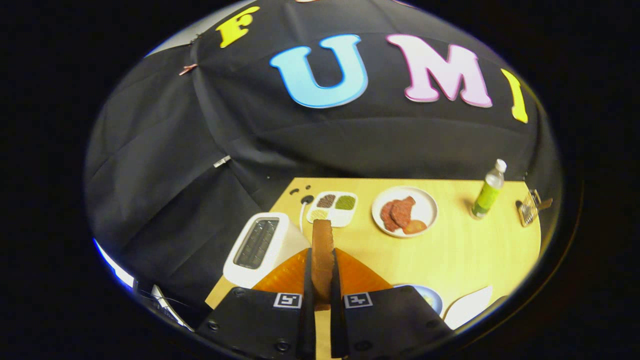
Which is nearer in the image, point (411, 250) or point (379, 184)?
point (411, 250)

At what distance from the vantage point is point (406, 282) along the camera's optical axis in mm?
286

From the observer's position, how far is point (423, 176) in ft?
1.906

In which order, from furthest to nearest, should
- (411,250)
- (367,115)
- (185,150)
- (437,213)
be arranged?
(185,150) > (367,115) > (437,213) > (411,250)

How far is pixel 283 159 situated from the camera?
2.522ft

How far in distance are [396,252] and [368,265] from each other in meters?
0.081

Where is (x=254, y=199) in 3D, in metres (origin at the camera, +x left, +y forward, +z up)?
(0.414, 0.906, -0.085)

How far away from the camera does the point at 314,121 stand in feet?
1.891

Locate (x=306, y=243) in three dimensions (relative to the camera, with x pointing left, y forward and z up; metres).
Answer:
(0.045, 0.394, -0.165)

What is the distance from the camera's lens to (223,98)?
57.7 cm

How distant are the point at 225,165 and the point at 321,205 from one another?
59.3cm

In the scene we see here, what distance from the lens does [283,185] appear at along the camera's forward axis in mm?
880

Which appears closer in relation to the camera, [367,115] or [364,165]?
[367,115]

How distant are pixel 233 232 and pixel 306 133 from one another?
71.1 cm

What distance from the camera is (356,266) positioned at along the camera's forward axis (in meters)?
0.106

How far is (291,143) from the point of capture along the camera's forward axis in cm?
68.1

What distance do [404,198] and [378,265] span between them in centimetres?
26.1

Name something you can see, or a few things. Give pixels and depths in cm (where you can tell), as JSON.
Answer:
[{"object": "wooden table", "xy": [465, 255]}, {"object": "white toaster", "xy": [260, 247], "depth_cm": 29.5}, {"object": "orange mat", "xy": [360, 275], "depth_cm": 9.4}]
